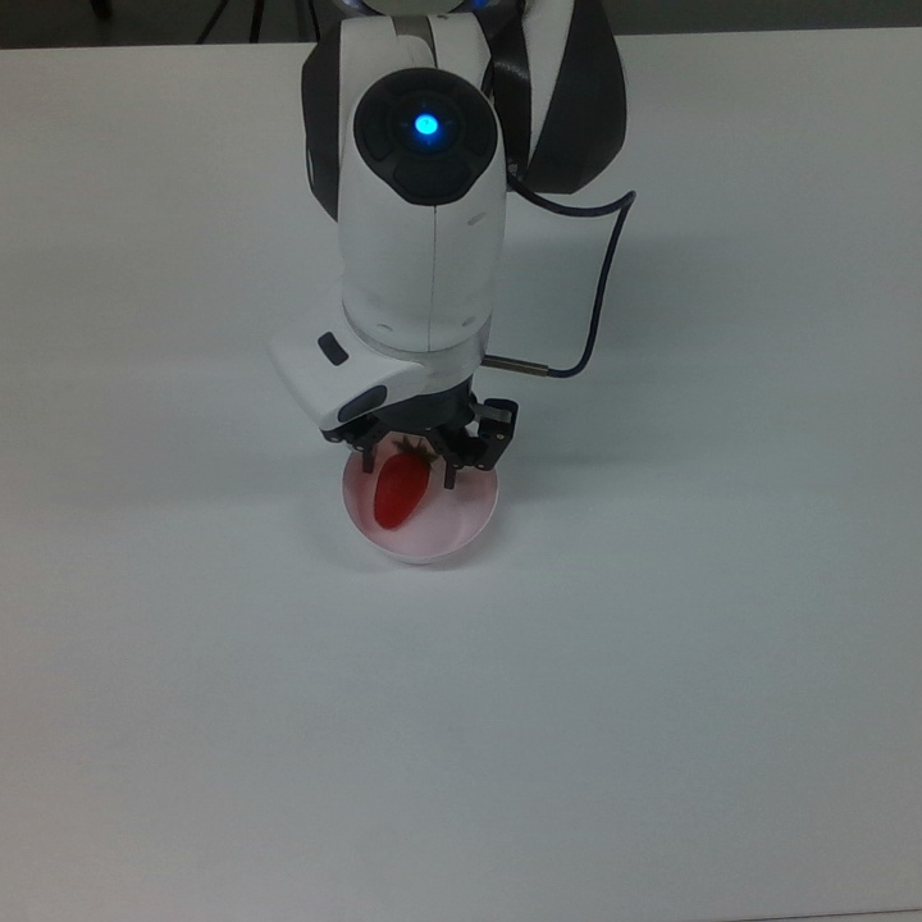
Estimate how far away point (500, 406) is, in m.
0.766
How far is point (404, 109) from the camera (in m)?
0.535
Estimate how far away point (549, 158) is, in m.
0.628
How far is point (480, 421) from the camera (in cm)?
76.2
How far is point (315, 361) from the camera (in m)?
0.642
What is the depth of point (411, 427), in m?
0.717
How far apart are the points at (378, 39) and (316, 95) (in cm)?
4.3
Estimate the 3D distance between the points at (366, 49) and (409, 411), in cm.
21.4
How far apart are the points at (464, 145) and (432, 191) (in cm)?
2.7
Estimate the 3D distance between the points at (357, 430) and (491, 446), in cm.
9.9
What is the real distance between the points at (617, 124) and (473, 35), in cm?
9.3
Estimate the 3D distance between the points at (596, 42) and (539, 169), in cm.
7.3
